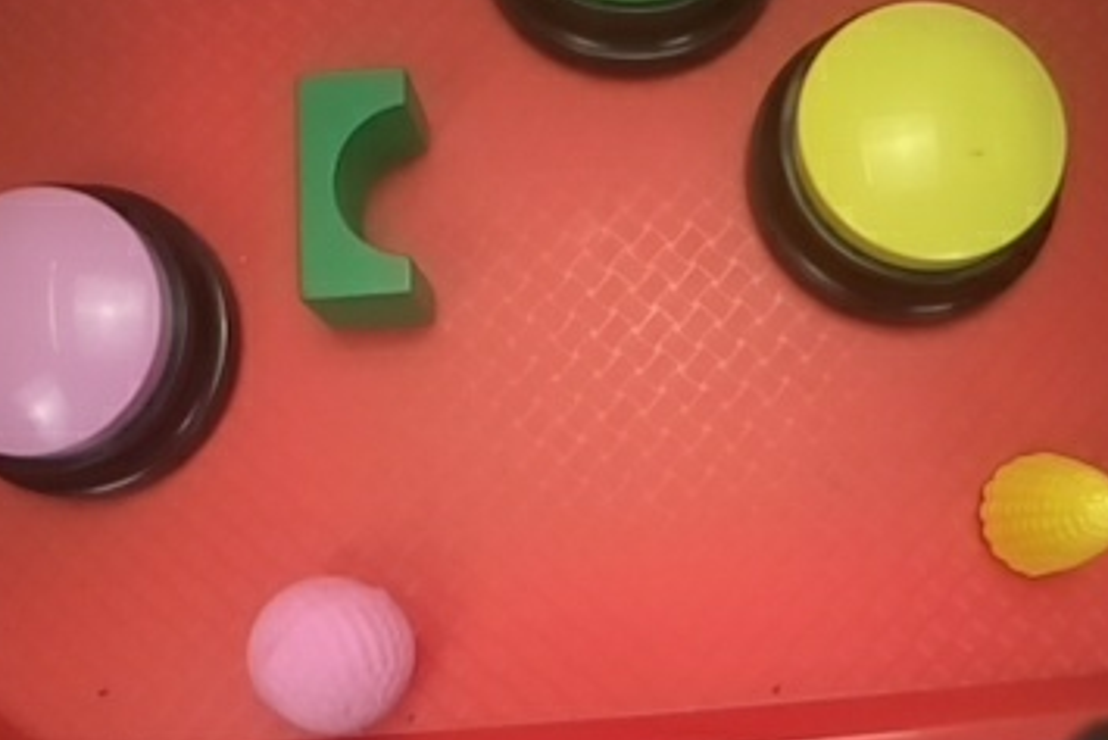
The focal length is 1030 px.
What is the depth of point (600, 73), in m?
0.283
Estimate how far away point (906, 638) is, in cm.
27.7
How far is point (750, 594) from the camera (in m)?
0.278
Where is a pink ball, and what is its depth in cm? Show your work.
Pixel: (332, 651)
Opposite edges: (248, 655), (416, 655)
Span in pixels = 416 - 248 = 168 px
True span ~ 3.9 cm
Distance from the camera = focal length * true span / span in pixels = 1030 * 3.9 / 168 = 23.9 cm
